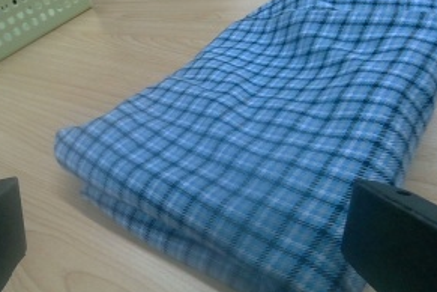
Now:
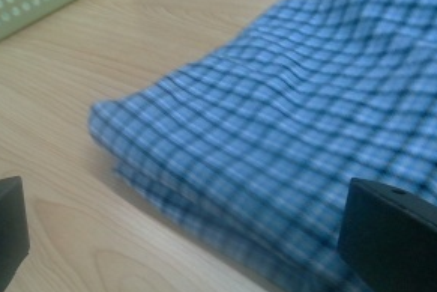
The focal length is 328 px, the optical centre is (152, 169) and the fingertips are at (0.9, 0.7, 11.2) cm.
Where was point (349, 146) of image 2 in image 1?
[291, 153]
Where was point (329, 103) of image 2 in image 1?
[275, 114]
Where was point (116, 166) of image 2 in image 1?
[83, 189]
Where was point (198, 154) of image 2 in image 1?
[156, 171]
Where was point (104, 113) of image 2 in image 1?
[68, 139]
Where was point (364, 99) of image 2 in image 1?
[305, 109]
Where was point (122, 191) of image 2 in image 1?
[90, 213]
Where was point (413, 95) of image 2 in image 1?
[346, 102]
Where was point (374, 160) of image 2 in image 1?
[312, 163]
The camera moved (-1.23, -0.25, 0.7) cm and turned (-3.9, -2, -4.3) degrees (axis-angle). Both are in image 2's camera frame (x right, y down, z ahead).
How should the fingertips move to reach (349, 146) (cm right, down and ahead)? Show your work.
In image 1: (291, 153)
Lens distortion: small
Corrected for the turn = (291, 153) rotated by (3.9, 2, 4.3) degrees = (307, 141)
Shift in x = 307 − 349 = -42 px
Pixels from centre = 307 − 152 = 155 px
Depth = (focal length × move right − pixels from centre × move ahead) ÷ shift = (328 × (-1.23) − 155 × 0.7) ÷ (-42) = (-403.44 − 108.5) ÷ (-42) = -511.94 ÷ (-42) = 12.2 cm
Right of the camera = (x − centre x) × depth ÷ focal length = (349 − 152) × 12.2 ÷ 328 = 7.3 cm
Down from the camera = (y − centre y) × depth ÷ focal length = (146 − 169) × 12.2 ÷ 328 = -0.9 cm
Offset = (right, down, depth) − fingertips = (7.3, -0.9, 12.2) − (0.9, 0.7, 11.2) = (6.4, -1.6, 1.0) cm
Between the fingers? no
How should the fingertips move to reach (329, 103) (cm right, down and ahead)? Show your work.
In image 1: (275, 114)
Lens distortion: small
Corrected for the turn = (275, 114) rotated by (3.9, 2, 4.3) degrees = (295, 100)
Shift in x = 295 − 329 = -34 px
Pixels from centre = 295 − 152 = 143 px
Depth = (focal length × move right − pixels from centre × move ahead) ÷ shift = (328 × (-1.23) − 143 × 0.7) ÷ (-34) = (-403.44 − 100.1) ÷ (-34) = -503.54 ÷ (-34) = 14.8 cm
Right of the camera = (x − centre x) × depth ÷ focal length = (329 − 152) × 14.8 ÷ 328 = 8.0 cm
Down from the camera = (y − centre y) × depth ÷ focal length = (103 − 169) × 14.8 ÷ 328 = -3.0 cm
Offset = (right, down, depth) − fingertips = (8.0, -3.0, 14.8) − (0.9, 0.7, 11.2) = (7.1, -3.7, 3.6) cm
Between the fingers? no
